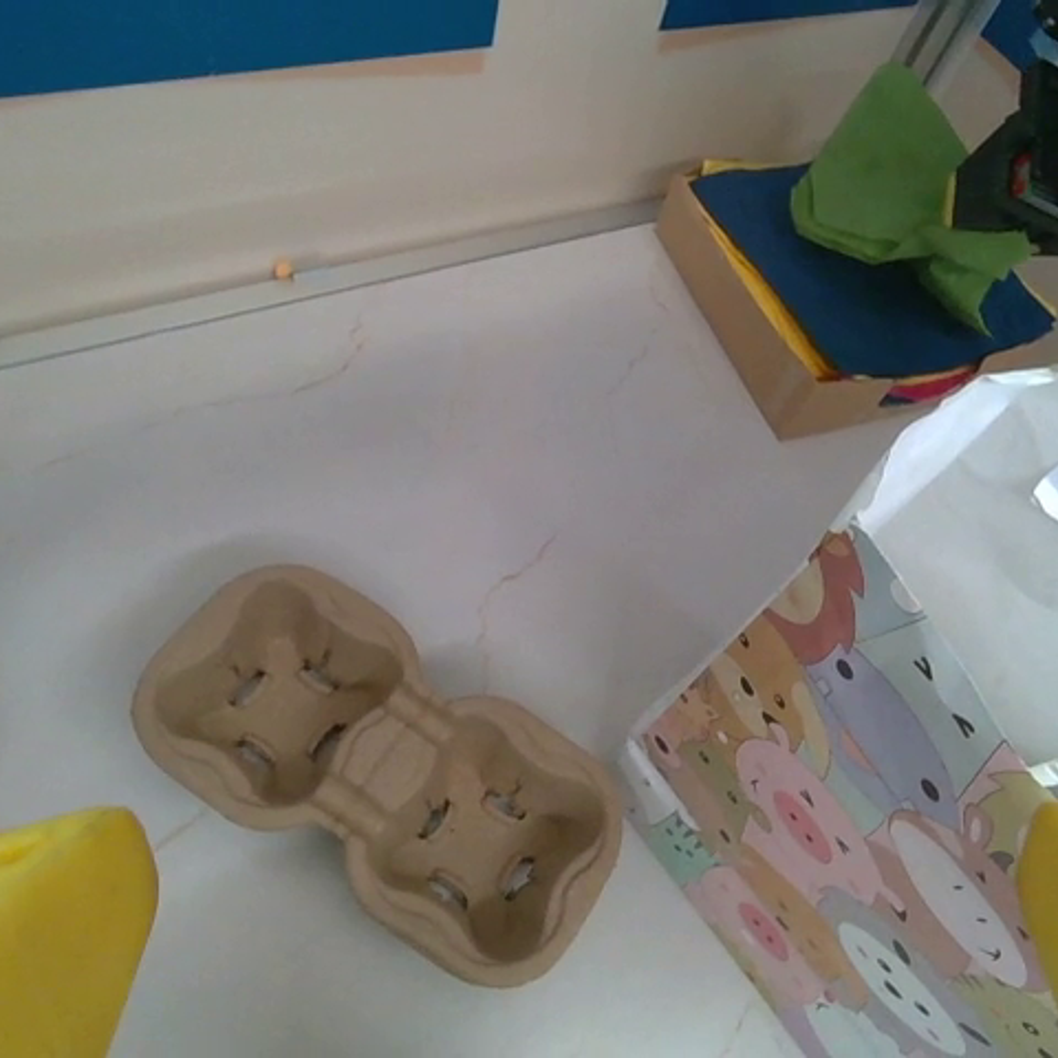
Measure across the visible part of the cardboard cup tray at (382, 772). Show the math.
True size ≈ 21.1 cm
Edge pixels: (183, 627), (587, 914)
Size in pixels = sqrt((587 - 183)^2 + (914 - 627)^2) = 496 px
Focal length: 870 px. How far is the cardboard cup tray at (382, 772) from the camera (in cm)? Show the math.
Distance from the camera = focal length * true size / size in pixels = 870 * 21.1 / 496 = 37.0 cm
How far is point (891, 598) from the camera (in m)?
0.21
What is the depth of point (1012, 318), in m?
0.61
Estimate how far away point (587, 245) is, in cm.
63.9
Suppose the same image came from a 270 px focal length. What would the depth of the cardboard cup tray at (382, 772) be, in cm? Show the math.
Distance from the camera = focal length * true size / size in pixels = 270 * 21.1 / 496 = 11.5 cm
